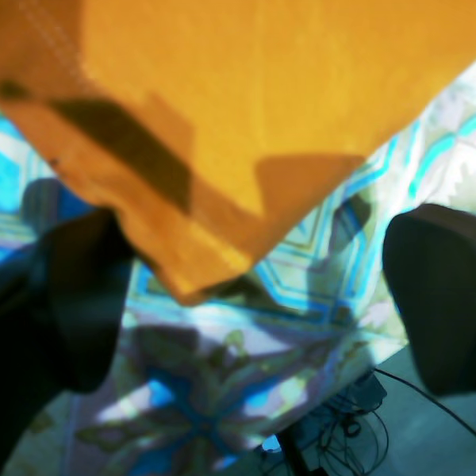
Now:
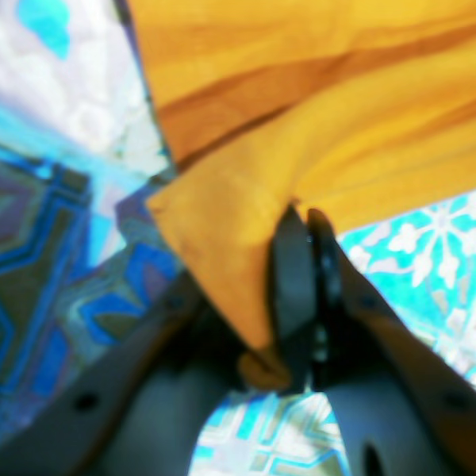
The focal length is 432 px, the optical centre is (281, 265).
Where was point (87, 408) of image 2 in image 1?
on the gripper
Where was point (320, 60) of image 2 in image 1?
out of view
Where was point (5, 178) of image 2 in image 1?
out of view
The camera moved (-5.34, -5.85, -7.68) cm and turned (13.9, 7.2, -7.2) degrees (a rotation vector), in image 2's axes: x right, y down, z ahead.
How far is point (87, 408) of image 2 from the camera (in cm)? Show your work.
In image 1: it moves with the camera, so can't triangulate
Estimated depth ≈ 6.4 cm
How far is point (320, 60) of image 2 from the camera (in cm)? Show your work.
In image 1: out of view, so can't triangulate
Estimated depth ≈ 14.0 cm
